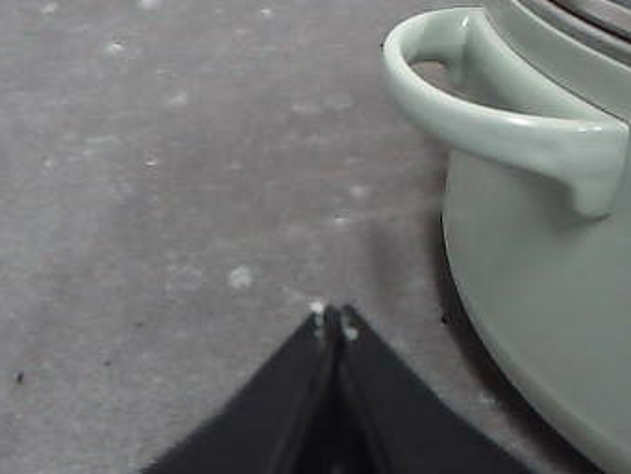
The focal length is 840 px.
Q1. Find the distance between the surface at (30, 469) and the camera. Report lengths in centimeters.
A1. It's about 26.1cm away.

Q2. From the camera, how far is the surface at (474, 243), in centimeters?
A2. Around 25.8cm.

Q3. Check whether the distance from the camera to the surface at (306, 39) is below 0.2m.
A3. nope

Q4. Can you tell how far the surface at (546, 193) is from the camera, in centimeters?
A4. 20.8cm.

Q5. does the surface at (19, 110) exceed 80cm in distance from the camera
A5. nope

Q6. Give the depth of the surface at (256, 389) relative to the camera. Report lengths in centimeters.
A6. Looks like 10.4cm.

